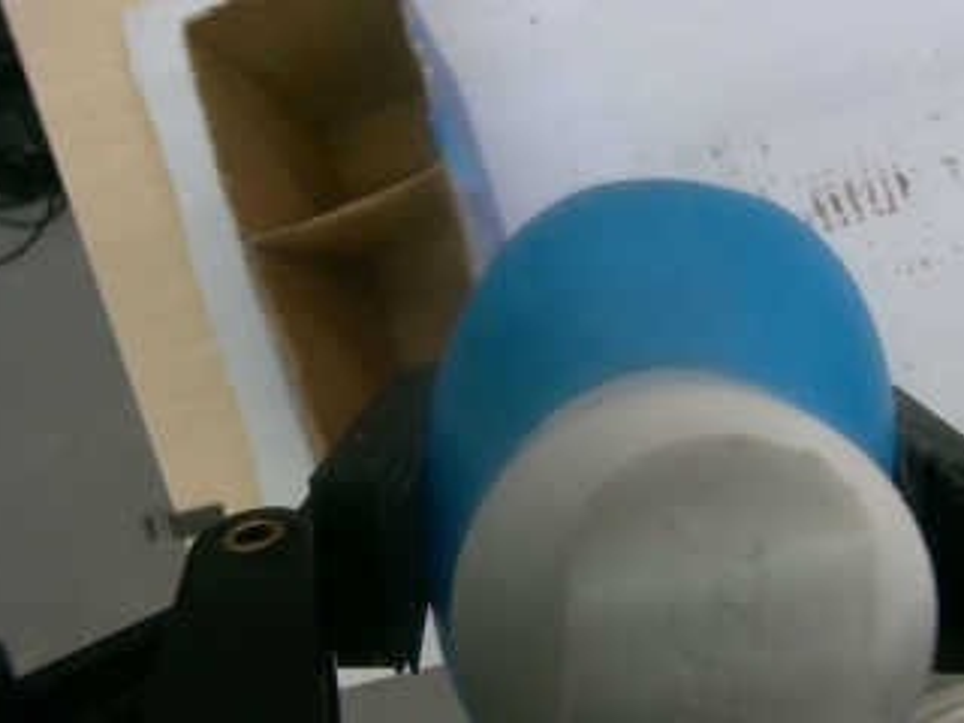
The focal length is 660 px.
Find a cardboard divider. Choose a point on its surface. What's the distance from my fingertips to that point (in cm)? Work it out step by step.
Where the fingertips would meet: at (622, 405), depth ≈ 11.4 cm
Cardboard divider: at (305, 67), depth ≈ 35.6 cm
Forward = object depth - fingertip depth = 35.6 - 11.4 = 24.2 cm
Right of the fingertips ≈ -15.3 cm
Down from the fingertips ≈ -16.9 cm
Distance = √(forward² + right² + down²) = √(24.2² + (-15.3)² + (-16.9)²) = 33.2 cm
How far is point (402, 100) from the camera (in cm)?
43.6
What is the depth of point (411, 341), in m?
0.441
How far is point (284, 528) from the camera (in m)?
0.074
